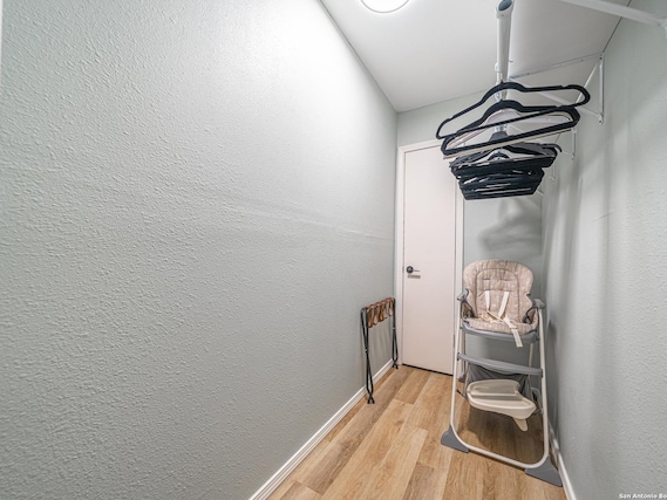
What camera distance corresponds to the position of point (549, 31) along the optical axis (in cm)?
89

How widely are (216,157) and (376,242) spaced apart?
143cm

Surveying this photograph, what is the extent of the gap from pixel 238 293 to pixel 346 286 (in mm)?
823

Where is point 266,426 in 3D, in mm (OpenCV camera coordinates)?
(-295, 796, 1141)

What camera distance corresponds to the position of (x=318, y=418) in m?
1.46

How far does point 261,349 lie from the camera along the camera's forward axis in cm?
111

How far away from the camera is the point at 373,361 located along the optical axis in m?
2.06

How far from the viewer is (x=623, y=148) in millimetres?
773

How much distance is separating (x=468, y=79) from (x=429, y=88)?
29 cm

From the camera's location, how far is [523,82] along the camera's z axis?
116 centimetres

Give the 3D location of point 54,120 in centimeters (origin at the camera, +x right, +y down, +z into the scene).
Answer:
(-63, -30, 60)

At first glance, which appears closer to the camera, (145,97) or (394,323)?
(145,97)

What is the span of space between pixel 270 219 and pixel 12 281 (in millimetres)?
731

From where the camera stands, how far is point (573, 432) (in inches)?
42.4

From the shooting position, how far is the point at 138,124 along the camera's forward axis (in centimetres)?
74

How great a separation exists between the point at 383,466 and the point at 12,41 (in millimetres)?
1964

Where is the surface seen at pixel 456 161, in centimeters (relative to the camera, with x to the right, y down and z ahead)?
(71, -51, 139)

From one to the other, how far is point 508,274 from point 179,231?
6.52 feet

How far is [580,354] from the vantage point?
40.6 inches

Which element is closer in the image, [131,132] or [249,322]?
[131,132]

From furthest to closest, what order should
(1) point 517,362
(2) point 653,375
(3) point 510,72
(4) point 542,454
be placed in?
(1) point 517,362 → (4) point 542,454 → (3) point 510,72 → (2) point 653,375

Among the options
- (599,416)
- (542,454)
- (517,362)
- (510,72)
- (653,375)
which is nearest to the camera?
(653,375)

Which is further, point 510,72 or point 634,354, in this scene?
point 510,72
